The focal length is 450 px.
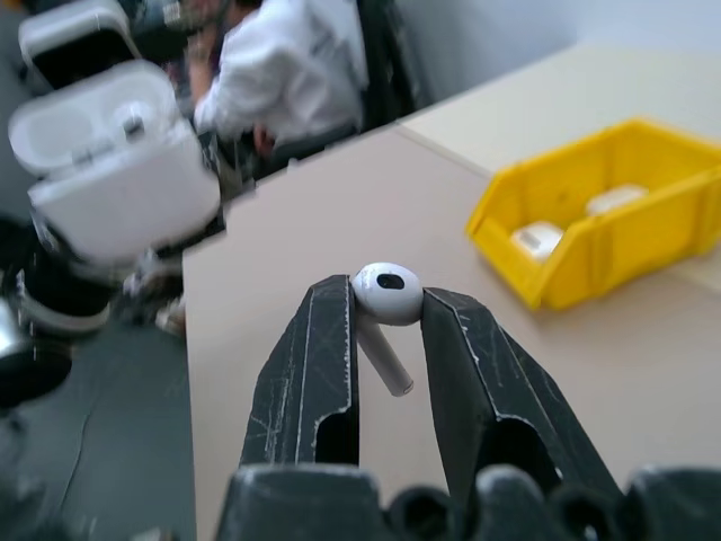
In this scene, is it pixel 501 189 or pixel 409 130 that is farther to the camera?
pixel 409 130

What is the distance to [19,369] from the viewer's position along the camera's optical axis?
1.008 feet

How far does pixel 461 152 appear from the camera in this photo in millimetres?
620

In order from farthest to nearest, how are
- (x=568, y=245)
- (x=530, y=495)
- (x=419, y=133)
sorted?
(x=419, y=133)
(x=568, y=245)
(x=530, y=495)

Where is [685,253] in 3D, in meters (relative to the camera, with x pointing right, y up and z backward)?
(0.256, 0.013, -0.338)

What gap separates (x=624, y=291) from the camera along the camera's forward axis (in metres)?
0.330

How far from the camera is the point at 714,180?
301mm

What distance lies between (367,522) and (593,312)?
32.8 cm

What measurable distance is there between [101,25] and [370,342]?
0.184 m

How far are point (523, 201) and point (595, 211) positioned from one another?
0.063 meters

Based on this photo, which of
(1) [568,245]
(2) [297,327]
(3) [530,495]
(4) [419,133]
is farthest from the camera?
(4) [419,133]

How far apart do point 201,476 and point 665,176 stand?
1.414 ft

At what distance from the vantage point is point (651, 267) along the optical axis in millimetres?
338

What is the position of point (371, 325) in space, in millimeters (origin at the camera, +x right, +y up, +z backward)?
(4, -12, -99)

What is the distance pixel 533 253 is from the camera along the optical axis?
36.2 centimetres

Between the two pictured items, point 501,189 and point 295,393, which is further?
point 501,189

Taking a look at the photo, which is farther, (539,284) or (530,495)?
(539,284)

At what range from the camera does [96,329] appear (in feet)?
1.094

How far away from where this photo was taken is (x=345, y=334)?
70 millimetres

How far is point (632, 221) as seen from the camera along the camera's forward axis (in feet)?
1.007

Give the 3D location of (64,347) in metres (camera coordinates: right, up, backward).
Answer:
(-0.216, -0.058, -0.328)
